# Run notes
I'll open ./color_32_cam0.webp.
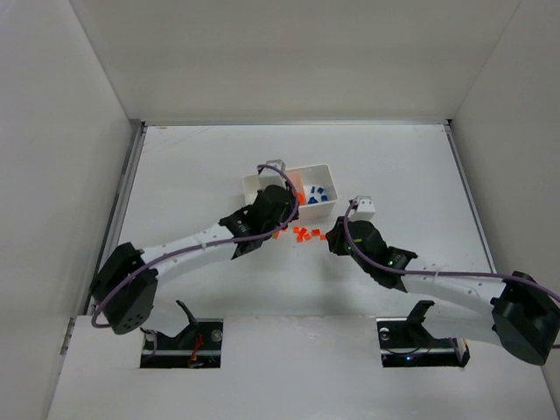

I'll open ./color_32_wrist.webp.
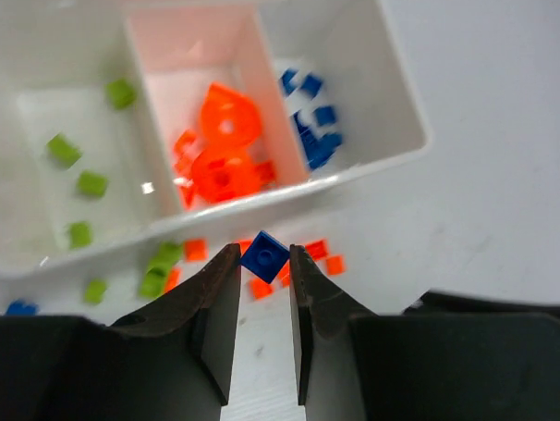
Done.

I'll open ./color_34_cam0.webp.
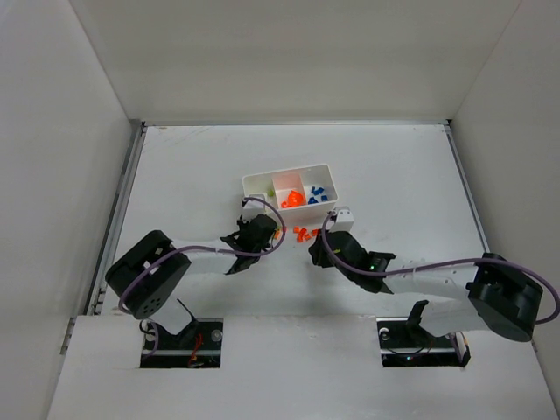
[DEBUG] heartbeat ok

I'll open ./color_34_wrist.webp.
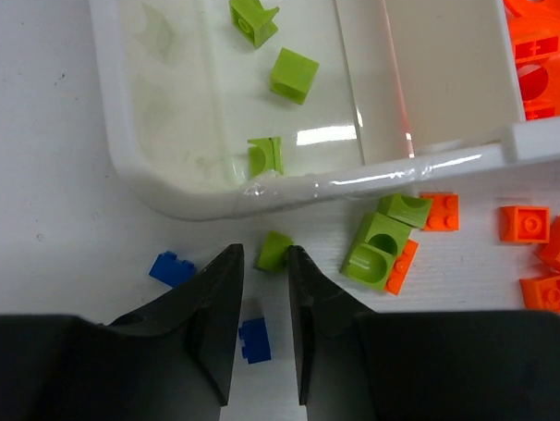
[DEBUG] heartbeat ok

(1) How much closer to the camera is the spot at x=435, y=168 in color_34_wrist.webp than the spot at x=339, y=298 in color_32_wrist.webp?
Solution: 26 mm
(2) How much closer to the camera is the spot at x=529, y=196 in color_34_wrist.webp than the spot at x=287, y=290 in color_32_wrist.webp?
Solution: 139 mm
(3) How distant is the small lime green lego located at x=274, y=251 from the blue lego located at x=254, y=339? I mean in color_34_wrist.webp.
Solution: 37 mm
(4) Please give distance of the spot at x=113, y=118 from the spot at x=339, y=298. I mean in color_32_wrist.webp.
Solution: 245 mm
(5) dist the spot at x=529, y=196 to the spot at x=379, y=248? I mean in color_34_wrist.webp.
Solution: 77 mm
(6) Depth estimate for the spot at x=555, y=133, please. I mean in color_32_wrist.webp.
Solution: 463 mm
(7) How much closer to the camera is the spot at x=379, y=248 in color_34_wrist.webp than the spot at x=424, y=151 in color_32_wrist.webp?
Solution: 103 mm
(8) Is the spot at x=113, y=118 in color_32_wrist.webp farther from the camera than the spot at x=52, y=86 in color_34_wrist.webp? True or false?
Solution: true
